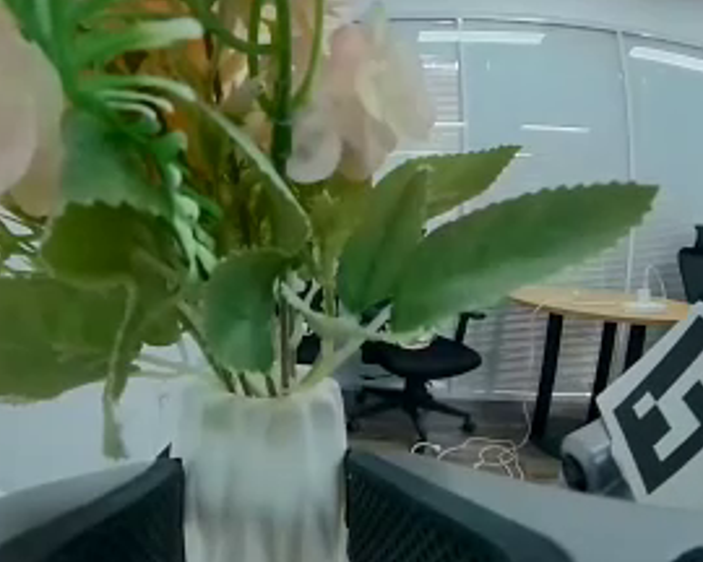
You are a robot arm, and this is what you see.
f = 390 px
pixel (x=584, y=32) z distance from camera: 208.1 centimeters
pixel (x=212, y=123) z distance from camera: 7.6 centimeters
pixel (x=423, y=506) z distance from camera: 7.1 centimeters
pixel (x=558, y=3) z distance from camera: 204.8 centimeters
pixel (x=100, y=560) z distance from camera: 5.1 centimeters
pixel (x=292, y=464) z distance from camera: 8.8 centimeters
